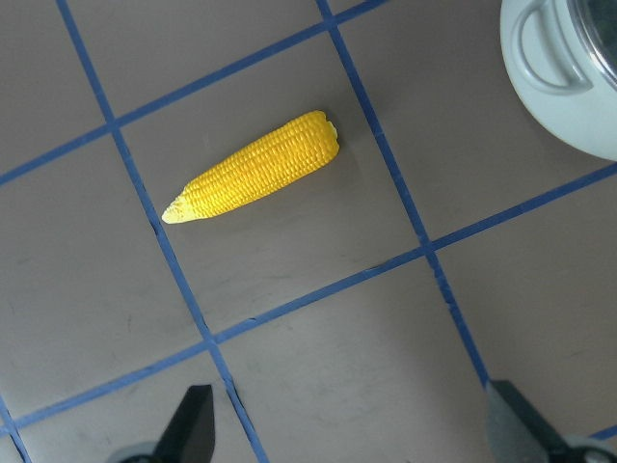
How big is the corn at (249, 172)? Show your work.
Physical span ≈ 18.4 cm
Edges: (162, 218), (334, 129)
Span in the image = √((334 - 162)² + (218 - 129)²) = 194 px
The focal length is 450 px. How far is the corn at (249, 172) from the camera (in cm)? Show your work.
Depth = focal length · physical span / span in the image = 450 · 18.4 / 194 = 42.7 cm
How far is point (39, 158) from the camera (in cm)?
45.6
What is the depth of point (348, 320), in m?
0.446
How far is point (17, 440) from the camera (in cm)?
47.4
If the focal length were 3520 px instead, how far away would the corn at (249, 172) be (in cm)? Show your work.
Depth = focal length · physical span / span in the image = 3520 · 18.4 / 194 = 333.9 cm
